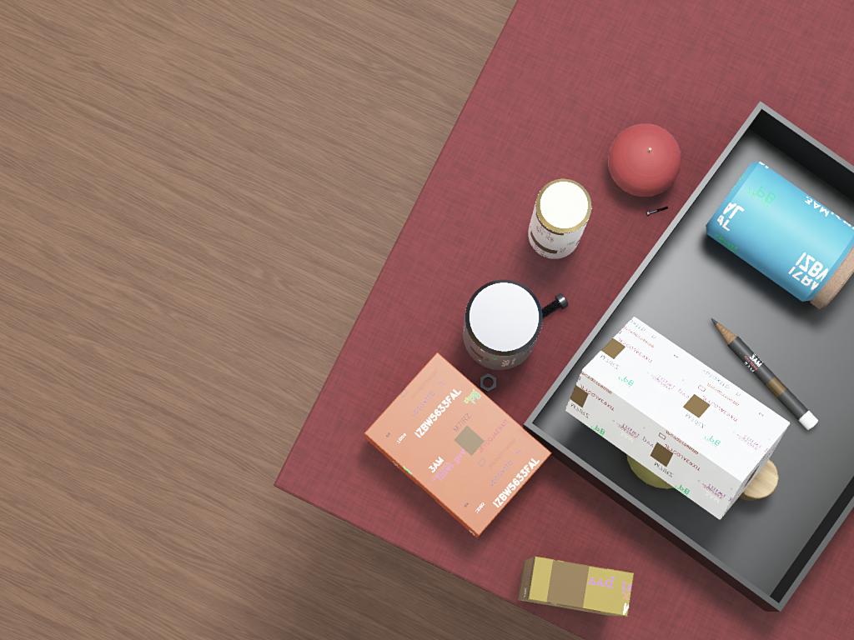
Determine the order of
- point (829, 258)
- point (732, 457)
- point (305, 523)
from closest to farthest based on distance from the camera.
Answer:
point (732, 457) → point (829, 258) → point (305, 523)

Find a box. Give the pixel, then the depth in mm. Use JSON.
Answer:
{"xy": [676, 417], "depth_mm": 1603}

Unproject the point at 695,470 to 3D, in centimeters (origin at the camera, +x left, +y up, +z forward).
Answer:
(-24.6, -13.7, 159.8)

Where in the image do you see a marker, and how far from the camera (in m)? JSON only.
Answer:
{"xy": [767, 377], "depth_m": 1.750}

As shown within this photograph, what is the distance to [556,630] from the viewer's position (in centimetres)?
243.8

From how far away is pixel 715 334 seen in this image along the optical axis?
69.72 inches

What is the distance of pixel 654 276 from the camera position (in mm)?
1781

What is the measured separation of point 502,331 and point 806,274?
305 millimetres

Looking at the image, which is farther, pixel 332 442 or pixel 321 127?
pixel 321 127

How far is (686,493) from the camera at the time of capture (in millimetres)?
1623

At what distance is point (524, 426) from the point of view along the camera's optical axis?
1.691 metres

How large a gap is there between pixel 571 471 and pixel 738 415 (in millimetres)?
205

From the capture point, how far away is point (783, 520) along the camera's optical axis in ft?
5.712

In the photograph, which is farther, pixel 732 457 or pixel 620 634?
pixel 620 634

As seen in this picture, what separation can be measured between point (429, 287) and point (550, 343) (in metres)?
0.136

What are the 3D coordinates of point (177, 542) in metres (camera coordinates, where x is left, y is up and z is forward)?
(0.351, -0.312, 2.457)

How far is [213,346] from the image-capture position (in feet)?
8.208

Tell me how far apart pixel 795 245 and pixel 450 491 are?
0.410m

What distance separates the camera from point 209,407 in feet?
8.162
